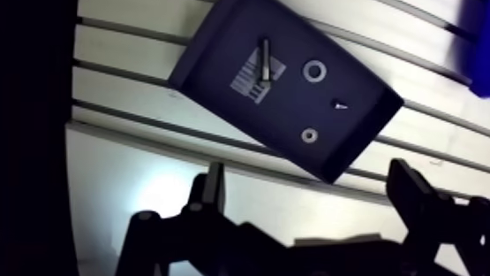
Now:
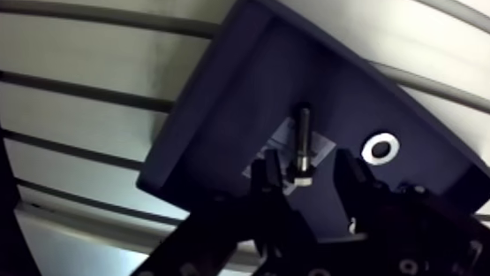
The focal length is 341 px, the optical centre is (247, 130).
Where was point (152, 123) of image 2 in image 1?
[177, 53]
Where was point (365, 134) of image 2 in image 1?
[303, 60]
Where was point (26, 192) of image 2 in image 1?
[78, 111]
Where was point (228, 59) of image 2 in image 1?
[224, 5]
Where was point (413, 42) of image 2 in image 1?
[329, 5]
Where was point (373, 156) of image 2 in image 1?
[310, 76]
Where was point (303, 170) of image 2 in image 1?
[265, 79]
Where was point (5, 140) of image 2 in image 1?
[74, 67]
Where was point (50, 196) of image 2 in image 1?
[95, 113]
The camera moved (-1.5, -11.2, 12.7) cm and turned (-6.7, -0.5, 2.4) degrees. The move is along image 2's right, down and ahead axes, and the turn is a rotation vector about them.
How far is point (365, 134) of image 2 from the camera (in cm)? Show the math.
In image 1: (303, 60)
Lens distortion: small
Without the rotation = (303, 60) rotated by (6.7, 0.5, -2.4) degrees = (304, 15)
Disparity in y = 15 - 134 = -119 px
Pixels from centre = 15 - 130 = -115 px
Depth = (focal length × move down - pixels from centre × move ahead) / disparity = (341 × (-11.2) - (-115) × 12.7) / (-119) = (-3819.2 - (-1460.5)) / (-119) = -2358.7 / (-119) = 19.8 cm
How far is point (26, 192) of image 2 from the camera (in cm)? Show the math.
In image 1: (78, 111)
Lens distortion: too large to triangulate
Depth ≈ 24.4 cm
